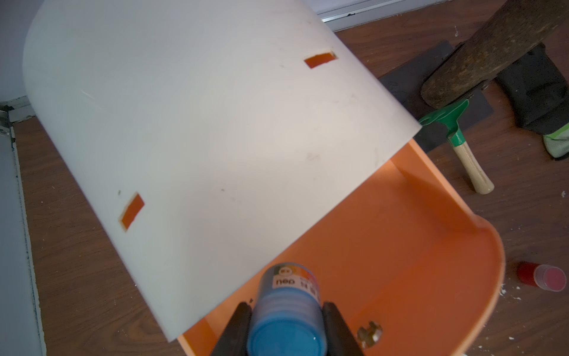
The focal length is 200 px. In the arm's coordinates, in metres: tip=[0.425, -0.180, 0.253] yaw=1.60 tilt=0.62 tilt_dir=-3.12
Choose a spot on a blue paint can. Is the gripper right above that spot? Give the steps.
Blue paint can: at (288, 310)
Where the gripper would land: (285, 307)
Offset right in the image ≈ 0.001 m
Offset up in the image ≈ 0.006 m
Image right, in the arm's axes = (cos(yaw), sin(yaw)) = (cos(1.60), sin(1.60)) = (-0.029, 1.000)
Image up, in the arm's axes = (-sin(yaw), cos(yaw)) = (-1.000, -0.029)
Move = offset right × image right + offset up × image up = 0.001 × (-0.029, 1.000) + 0.006 × (-1.000, -0.029) = (-0.006, 0.001) m
Goal = tip + move = (0.425, -0.180) + (-0.006, 0.001) = (0.419, -0.179) m
Length of the move = √((-0.006)² + 0.001²) = 0.006 m
Lined up (within 0.02 m)? 0.006 < 0.02, so yes
